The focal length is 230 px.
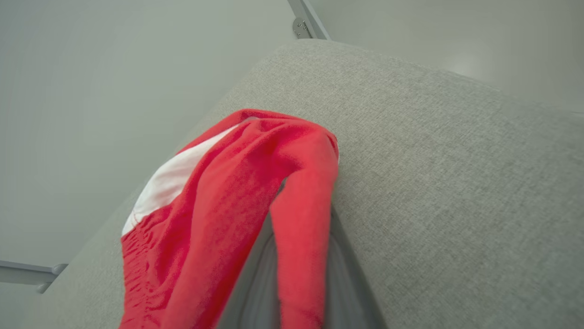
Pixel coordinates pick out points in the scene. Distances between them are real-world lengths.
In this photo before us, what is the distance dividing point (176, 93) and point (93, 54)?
0.516ft

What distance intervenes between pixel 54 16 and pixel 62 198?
1.296ft

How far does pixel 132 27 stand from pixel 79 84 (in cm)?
14.6

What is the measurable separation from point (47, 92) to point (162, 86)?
0.629 feet

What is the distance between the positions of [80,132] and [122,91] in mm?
123

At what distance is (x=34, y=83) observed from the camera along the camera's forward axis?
14.92 inches

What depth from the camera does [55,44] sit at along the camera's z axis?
365 mm

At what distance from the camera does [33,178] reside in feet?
1.52

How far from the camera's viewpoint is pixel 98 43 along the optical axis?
0.40 meters

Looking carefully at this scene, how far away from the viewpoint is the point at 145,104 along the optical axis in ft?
1.64

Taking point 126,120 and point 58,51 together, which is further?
point 126,120

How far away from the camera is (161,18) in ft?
1.39

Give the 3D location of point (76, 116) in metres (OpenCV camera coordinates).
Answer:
(-0.427, -0.095, 0.444)

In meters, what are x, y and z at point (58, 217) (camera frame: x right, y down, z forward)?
(-0.568, 0.129, 0.542)

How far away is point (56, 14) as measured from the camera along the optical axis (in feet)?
1.13

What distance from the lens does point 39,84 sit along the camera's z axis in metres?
0.38

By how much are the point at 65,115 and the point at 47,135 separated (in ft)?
0.18

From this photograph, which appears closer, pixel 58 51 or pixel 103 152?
pixel 58 51

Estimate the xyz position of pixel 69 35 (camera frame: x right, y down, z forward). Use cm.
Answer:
(-37.2, -21.6, 36.8)

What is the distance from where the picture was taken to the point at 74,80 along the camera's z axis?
40.9cm
